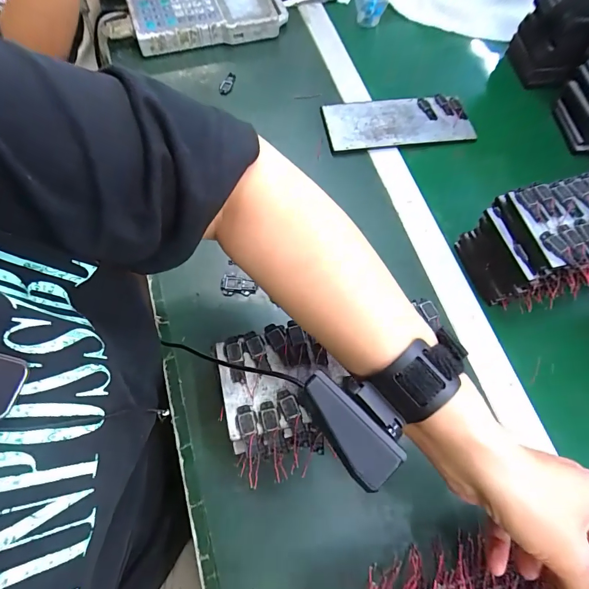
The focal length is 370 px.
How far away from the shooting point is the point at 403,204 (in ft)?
1.468

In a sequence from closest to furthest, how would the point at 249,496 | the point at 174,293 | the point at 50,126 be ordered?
1. the point at 50,126
2. the point at 249,496
3. the point at 174,293

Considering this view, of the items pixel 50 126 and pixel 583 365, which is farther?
pixel 583 365

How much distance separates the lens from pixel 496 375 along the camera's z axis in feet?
1.266

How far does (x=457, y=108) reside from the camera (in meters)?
0.506

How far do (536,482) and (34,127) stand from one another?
0.298m

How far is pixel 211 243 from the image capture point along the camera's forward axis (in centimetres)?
39.2

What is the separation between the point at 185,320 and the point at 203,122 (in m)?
0.226

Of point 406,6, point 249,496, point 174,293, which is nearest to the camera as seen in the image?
point 249,496

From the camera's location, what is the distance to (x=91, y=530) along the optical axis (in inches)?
7.54

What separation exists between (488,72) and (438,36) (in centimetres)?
9.6

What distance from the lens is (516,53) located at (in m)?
0.545

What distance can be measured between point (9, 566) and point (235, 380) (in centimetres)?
17.3

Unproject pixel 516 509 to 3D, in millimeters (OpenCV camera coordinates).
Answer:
(120, 116, 197)

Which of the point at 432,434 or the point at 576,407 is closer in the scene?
the point at 432,434

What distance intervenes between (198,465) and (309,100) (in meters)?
0.474

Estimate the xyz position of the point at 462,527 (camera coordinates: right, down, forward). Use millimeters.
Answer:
(145, 201, 315)

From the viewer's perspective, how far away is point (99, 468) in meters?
0.204

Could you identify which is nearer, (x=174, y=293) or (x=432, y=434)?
(x=432, y=434)

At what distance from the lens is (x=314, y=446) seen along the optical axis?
296mm

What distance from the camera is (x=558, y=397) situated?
0.473 m

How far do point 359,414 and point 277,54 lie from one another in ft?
1.816

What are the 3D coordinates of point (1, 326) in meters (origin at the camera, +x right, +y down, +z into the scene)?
(-0.127, 0.014, 0.159)
